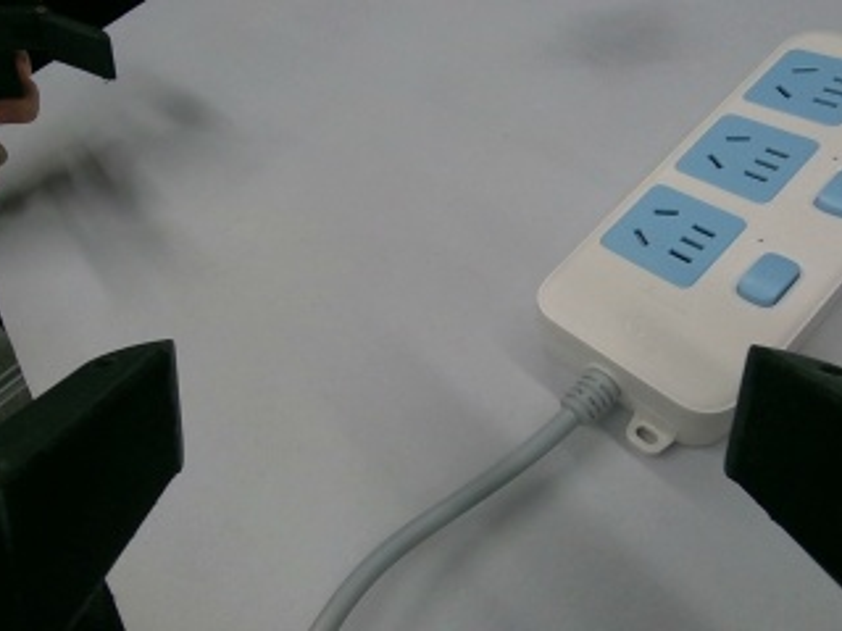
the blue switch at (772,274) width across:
0.012 metres
